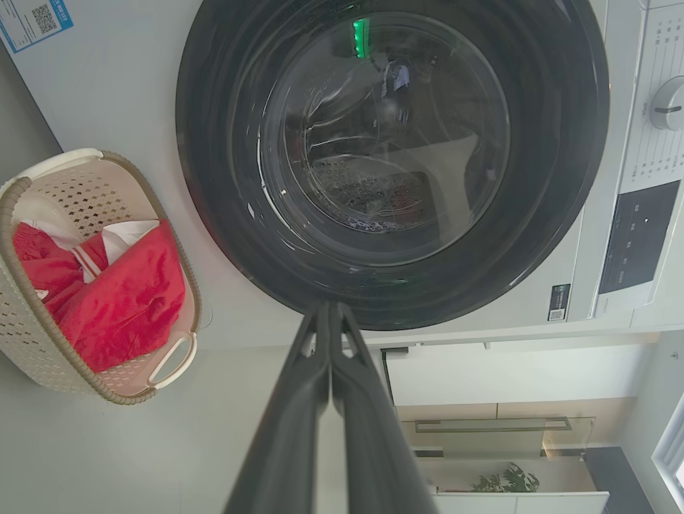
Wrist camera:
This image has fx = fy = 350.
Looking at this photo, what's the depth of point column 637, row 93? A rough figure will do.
354 millimetres
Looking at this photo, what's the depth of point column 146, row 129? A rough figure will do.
400 millimetres
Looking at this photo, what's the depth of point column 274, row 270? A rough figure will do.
458 millimetres
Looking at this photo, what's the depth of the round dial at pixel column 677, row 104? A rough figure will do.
347 millimetres
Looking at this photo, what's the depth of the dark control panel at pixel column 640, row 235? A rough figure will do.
436 millimetres
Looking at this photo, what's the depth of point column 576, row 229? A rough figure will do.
430 millimetres
